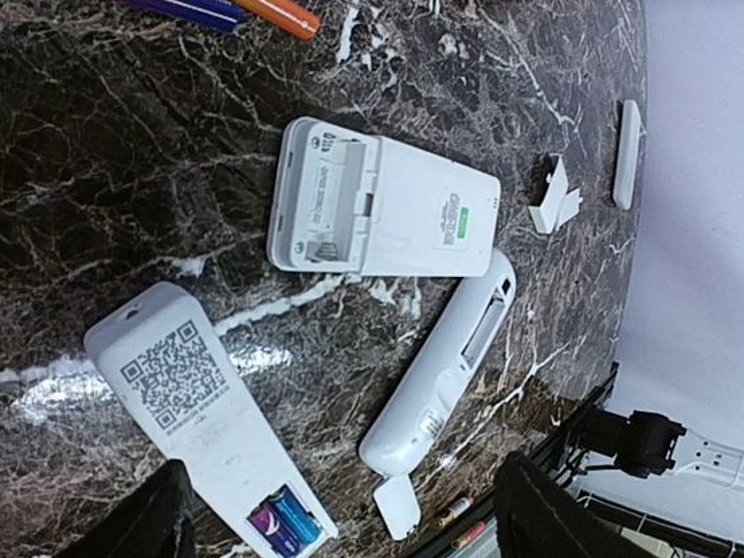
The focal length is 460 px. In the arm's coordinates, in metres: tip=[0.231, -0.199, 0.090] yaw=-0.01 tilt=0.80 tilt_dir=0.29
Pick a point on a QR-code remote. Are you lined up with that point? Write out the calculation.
QR-code remote: pixel (192, 412)
Going straight down, the gripper lands at: (215, 391)
Gap right in the image ≈ -0.008 m
Gap up in the image ≈ -0.004 m
Image right, in the arm's axes = (cos(yaw), sin(yaw)) = (cos(-0.01), sin(-0.01)) = (1.000, -0.010)
Image up, in the arm's axes = (-sin(yaw), cos(yaw)) = (0.010, 1.000)
Move = gap right × image right + gap up × image up = -0.008 × (1.000, -0.010) + (-0.004) × (0.010, 1.000) = (-0.008, -0.004) m
Goal = tip + move = (0.231, -0.199) + (-0.008, -0.004) = (0.223, -0.203) m
Length of the move = √((-0.008)² + (-0.004)²) = 0.009 m
Lined up (within 0.02 m)? 0.009 < 0.02, so yes
